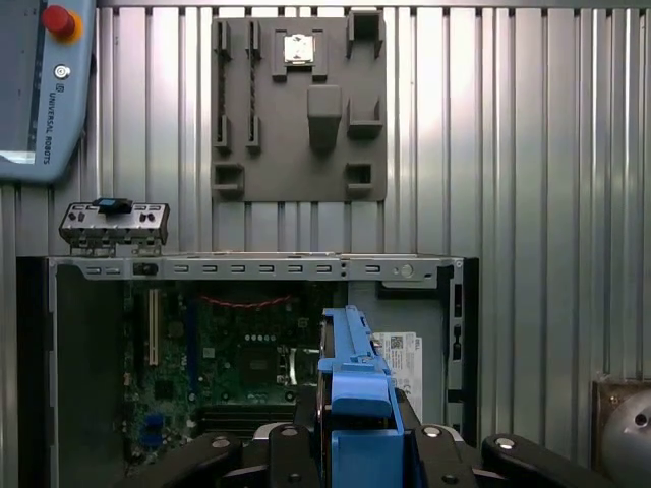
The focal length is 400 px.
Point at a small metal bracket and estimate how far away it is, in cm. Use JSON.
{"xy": [114, 223], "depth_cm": 34.9}
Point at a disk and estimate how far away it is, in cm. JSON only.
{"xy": [353, 370], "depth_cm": 13.6}
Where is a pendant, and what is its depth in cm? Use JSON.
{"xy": [42, 92], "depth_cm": 44.4}
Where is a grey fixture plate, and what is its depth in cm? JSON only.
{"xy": [299, 107], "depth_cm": 47.4}
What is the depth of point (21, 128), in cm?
44.9
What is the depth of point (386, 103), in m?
0.479
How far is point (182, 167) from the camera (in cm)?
48.3
